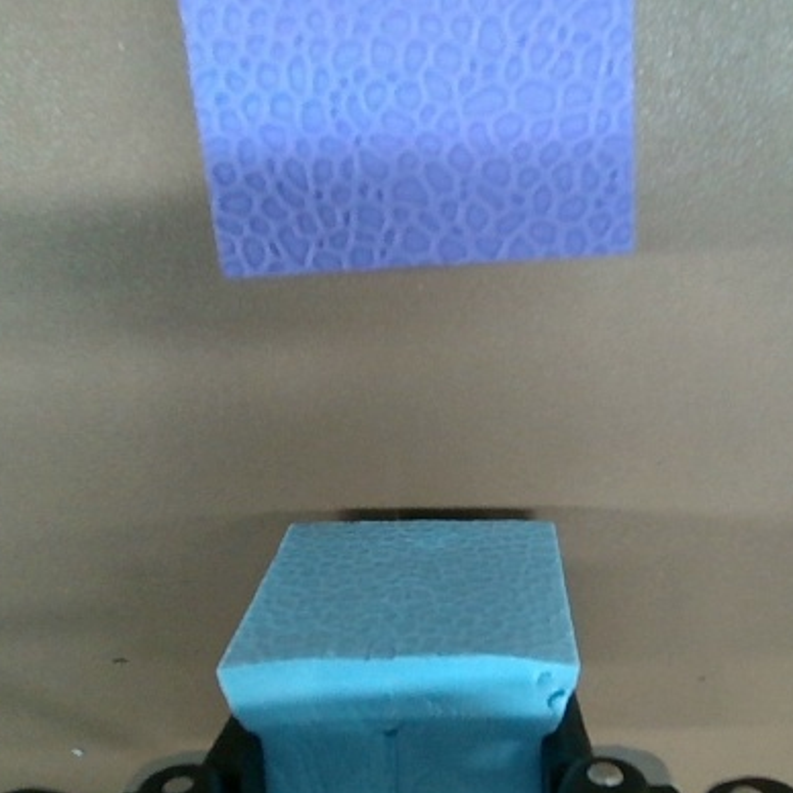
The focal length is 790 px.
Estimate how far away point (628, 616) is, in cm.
19.4
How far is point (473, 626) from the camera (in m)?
0.135
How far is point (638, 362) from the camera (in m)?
0.173
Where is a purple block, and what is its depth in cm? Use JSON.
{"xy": [403, 101], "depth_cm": 10.8}
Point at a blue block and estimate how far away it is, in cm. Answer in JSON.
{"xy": [401, 618], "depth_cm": 13.9}
